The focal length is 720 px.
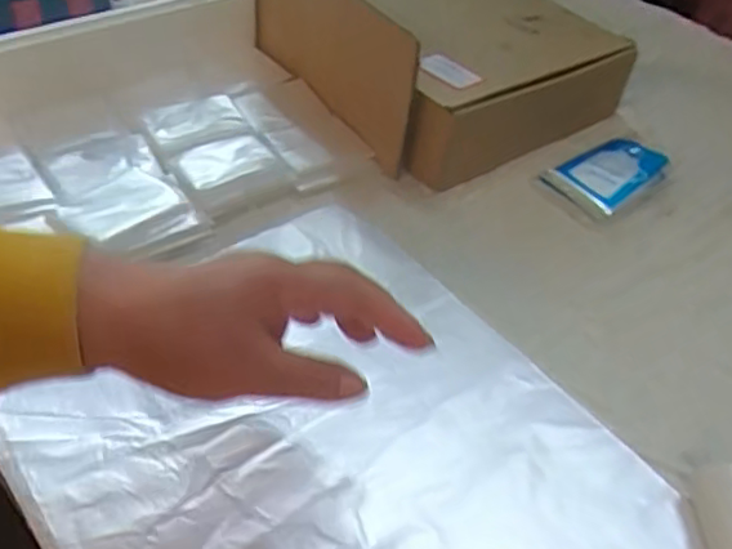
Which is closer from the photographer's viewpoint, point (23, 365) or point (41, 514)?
point (23, 365)

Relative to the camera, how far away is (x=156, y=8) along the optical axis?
0.68 metres

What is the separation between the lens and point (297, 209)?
0.60 metres

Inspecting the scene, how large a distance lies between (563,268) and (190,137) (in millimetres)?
327

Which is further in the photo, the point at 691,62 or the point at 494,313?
the point at 691,62

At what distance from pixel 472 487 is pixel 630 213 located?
300 mm

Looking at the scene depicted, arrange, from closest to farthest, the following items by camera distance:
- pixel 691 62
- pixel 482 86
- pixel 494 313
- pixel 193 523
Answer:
pixel 193 523 < pixel 494 313 < pixel 482 86 < pixel 691 62

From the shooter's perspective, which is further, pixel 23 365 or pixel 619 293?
pixel 619 293

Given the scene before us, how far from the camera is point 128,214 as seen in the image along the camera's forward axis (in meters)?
0.53

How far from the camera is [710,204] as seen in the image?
2.074 ft

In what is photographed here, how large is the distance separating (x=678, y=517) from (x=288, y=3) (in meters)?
0.53

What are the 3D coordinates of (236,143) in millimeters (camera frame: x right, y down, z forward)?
(-109, -110, 609)

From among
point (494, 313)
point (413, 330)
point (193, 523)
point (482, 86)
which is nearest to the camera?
point (413, 330)

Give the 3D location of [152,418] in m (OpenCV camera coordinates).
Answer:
(-0.131, 0.088, 0.444)

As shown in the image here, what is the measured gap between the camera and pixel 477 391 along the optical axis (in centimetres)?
47.5

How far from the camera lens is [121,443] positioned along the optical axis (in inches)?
16.92

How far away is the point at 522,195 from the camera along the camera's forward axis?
624mm

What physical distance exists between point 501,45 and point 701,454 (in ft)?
1.28

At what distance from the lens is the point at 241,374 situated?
12.66 inches

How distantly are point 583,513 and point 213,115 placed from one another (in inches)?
17.15

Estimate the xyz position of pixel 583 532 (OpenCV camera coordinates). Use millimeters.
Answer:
(123, 146, 410)

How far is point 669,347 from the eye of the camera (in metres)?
0.52

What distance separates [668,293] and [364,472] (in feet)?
0.93
